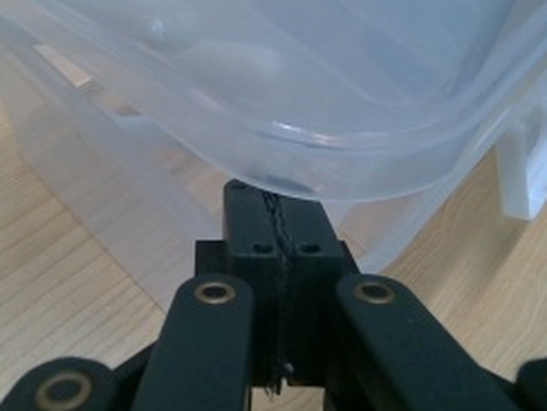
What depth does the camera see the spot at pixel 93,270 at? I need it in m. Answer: 0.21 meters
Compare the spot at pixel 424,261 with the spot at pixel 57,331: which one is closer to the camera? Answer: the spot at pixel 57,331
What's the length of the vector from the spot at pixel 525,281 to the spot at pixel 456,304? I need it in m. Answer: 0.04 meters
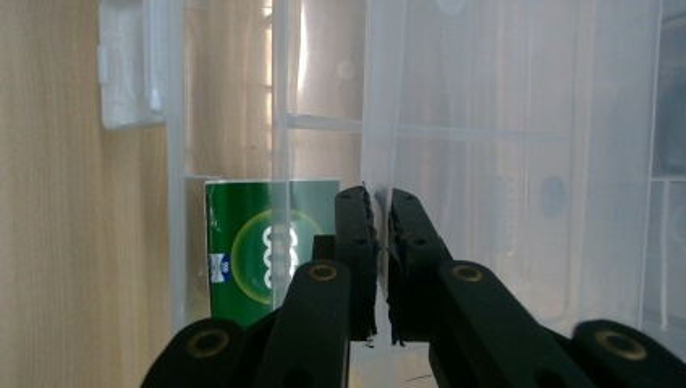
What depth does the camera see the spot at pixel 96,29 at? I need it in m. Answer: 0.23 meters
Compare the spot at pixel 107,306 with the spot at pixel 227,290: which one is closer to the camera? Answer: the spot at pixel 227,290
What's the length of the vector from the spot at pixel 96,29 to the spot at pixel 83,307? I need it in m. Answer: 0.18 meters
